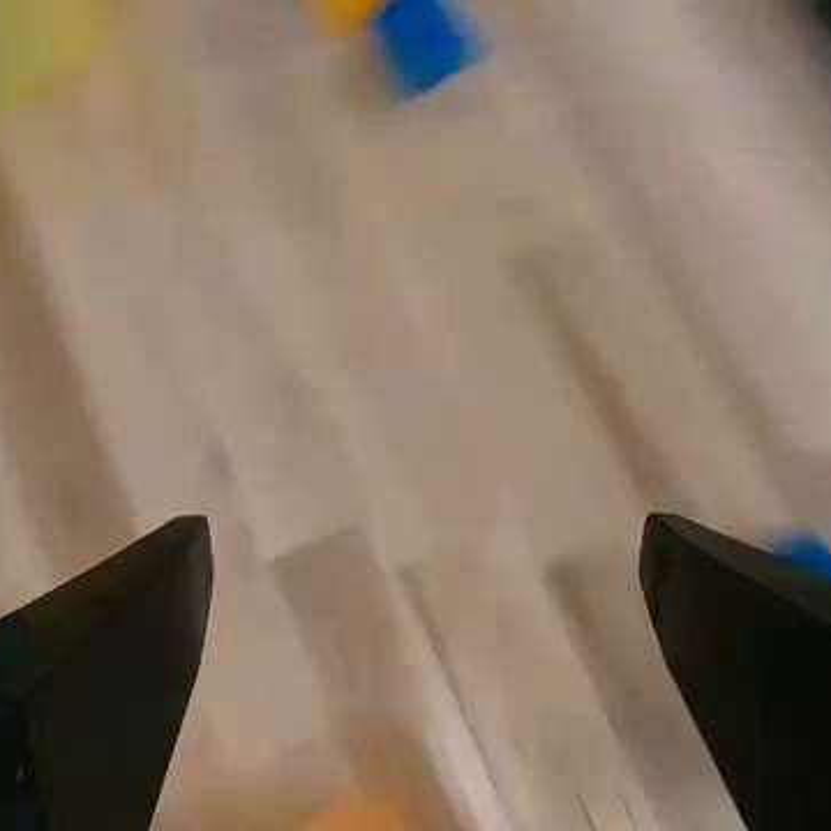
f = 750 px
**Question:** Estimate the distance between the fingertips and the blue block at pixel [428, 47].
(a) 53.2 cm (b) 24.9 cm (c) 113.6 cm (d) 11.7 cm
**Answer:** b

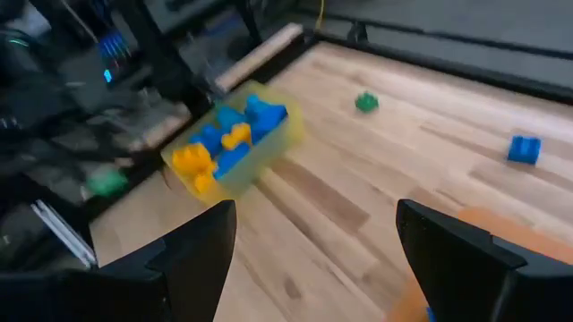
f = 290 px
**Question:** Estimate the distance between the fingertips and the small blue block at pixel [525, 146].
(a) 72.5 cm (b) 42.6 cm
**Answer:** b

